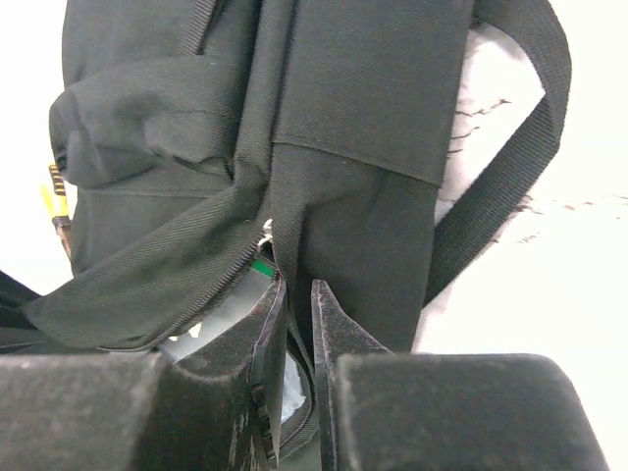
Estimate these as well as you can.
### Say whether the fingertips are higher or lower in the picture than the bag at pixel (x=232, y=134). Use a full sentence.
In the picture, the fingertips appear lower than the bag at pixel (x=232, y=134).

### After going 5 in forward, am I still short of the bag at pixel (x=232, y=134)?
No

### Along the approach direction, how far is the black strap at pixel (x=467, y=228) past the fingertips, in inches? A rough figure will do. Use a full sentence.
Projected onto the approach axis, the distance from the fingertips to the black strap at pixel (x=467, y=228) comes to 2 in.

